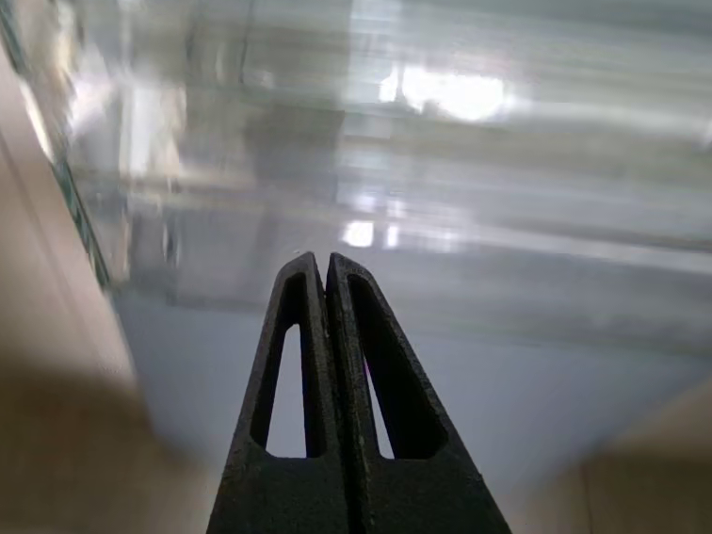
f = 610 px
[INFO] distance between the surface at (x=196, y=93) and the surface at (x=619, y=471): 106.0 cm
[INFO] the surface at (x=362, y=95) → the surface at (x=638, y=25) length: 17.4 cm
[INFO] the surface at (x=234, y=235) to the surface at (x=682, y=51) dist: 34.1 cm
